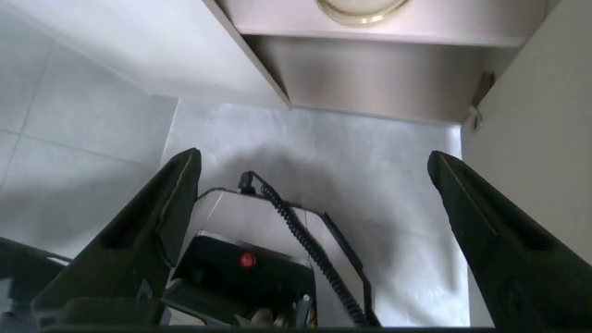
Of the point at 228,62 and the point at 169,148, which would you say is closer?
the point at 228,62

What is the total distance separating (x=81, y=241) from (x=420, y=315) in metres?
0.850

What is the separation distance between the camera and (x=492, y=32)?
1.198ft

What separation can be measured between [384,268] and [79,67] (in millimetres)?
848

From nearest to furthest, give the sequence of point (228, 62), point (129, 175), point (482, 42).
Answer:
point (482, 42)
point (228, 62)
point (129, 175)

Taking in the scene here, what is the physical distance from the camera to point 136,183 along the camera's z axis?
34.91 inches

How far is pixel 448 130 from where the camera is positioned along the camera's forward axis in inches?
29.10

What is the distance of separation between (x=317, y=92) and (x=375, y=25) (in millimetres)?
327

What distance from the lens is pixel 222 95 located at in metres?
0.778

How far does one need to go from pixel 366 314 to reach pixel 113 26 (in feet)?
2.137

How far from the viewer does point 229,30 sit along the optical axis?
0.451 m

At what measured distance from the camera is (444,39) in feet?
1.251

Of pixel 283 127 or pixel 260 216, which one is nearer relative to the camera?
pixel 260 216

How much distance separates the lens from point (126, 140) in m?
0.826

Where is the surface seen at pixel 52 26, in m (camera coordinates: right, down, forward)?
(-0.459, -0.263, 0.561)

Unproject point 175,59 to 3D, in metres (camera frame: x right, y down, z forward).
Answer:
(-0.241, -0.211, 0.595)

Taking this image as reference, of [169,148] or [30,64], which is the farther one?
[169,148]

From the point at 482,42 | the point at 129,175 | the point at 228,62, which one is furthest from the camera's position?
the point at 129,175

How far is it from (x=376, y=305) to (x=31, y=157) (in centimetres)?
82.2

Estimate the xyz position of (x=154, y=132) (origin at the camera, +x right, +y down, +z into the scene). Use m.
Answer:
(-0.432, -0.102, 0.909)

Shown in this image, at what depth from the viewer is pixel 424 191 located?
0.733 meters

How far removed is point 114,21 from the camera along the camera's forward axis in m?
0.481

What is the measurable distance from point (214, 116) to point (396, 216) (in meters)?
0.598
